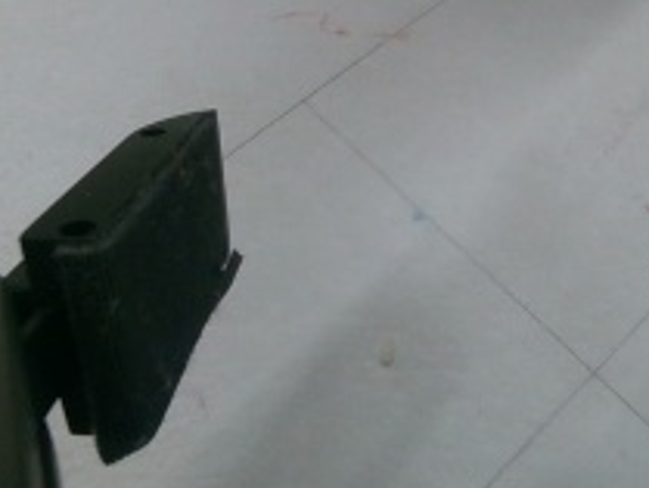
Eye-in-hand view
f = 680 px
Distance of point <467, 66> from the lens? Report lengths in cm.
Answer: Approximately 16.7 centimetres.
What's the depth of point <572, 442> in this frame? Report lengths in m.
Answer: Approximately 0.127 metres.
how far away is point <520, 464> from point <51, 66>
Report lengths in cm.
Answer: Approximately 14.8 centimetres.
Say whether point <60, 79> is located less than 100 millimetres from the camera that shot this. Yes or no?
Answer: No.
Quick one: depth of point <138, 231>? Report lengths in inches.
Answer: Approximately 3.1 inches.
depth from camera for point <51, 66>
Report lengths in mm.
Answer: Approximately 181 millimetres.
